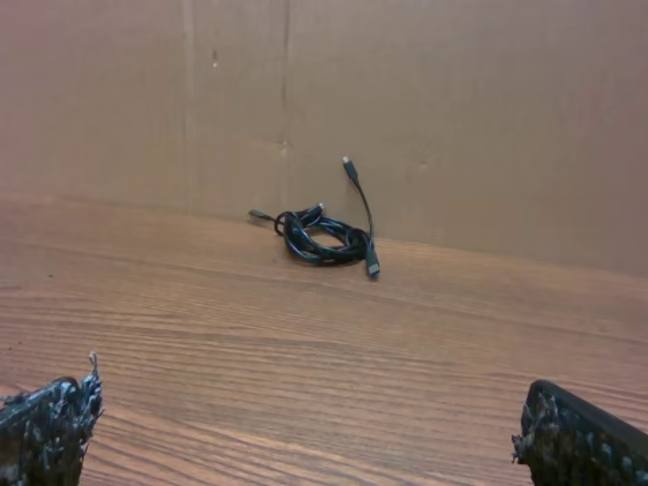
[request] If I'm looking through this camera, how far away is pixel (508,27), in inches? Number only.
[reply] 19.8
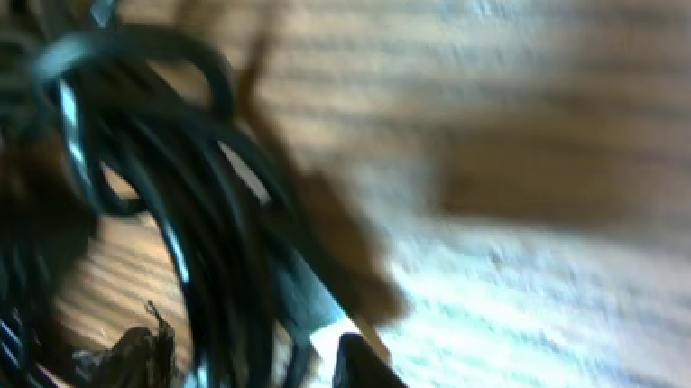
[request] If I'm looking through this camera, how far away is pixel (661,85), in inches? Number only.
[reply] 3.8
